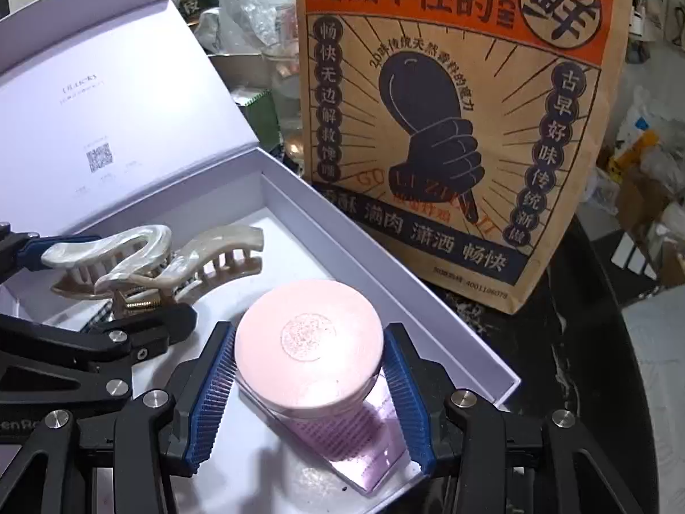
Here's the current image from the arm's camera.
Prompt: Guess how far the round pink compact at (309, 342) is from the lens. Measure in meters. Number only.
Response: 0.108

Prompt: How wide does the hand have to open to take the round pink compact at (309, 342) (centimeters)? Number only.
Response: 4.7

